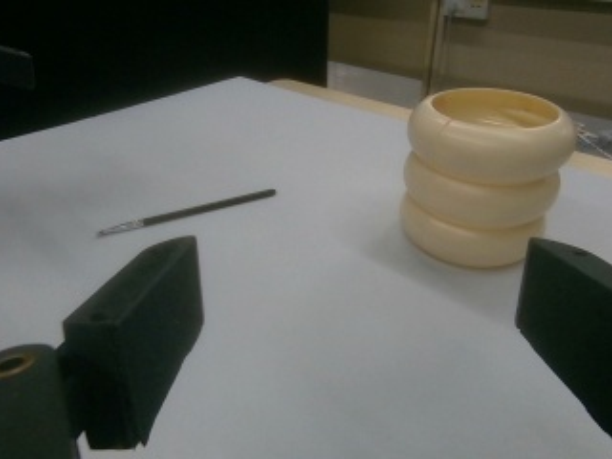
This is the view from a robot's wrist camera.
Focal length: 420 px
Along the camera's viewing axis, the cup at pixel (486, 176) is 9.3 in out.
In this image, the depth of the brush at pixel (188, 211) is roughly 14.1 in.
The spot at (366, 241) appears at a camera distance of 12.4 in.
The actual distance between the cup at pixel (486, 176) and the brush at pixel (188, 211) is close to 9.4 in.
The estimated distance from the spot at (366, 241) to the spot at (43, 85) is 25.8 in.
